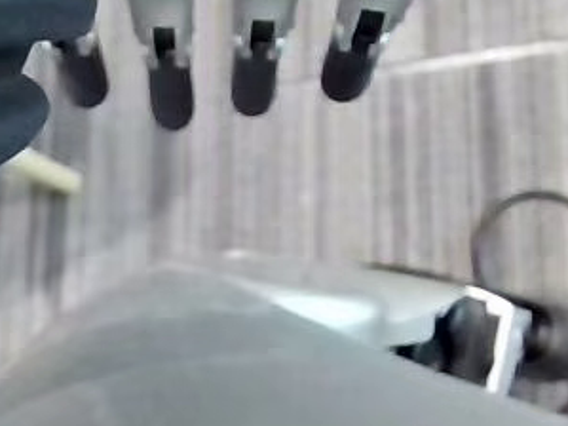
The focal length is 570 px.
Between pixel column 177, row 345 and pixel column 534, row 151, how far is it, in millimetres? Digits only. 407
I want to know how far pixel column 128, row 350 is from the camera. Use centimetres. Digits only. 15.6
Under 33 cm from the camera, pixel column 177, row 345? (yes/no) Yes.
